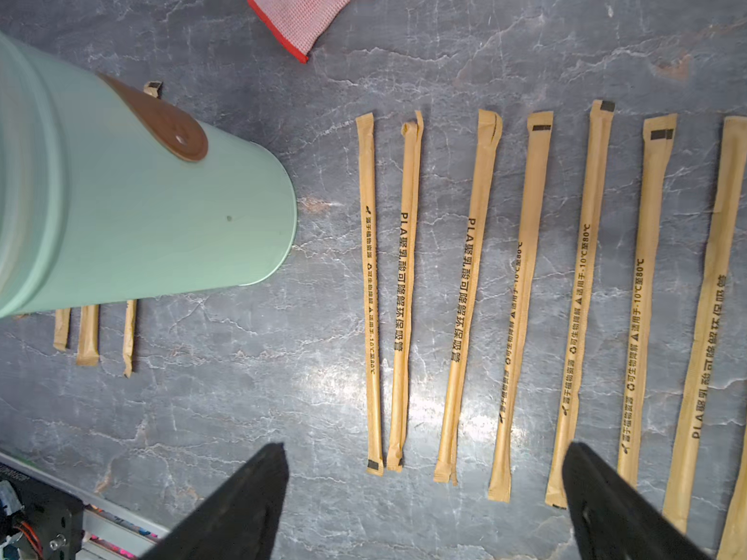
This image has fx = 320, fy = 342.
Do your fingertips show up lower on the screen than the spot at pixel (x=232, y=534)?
No.
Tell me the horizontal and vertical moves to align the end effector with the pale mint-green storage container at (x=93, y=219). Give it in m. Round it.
0.13 meters left; 0.05 meters up.
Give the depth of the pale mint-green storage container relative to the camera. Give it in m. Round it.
Approx. 0.12 meters.
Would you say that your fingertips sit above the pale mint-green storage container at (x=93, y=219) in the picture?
No.
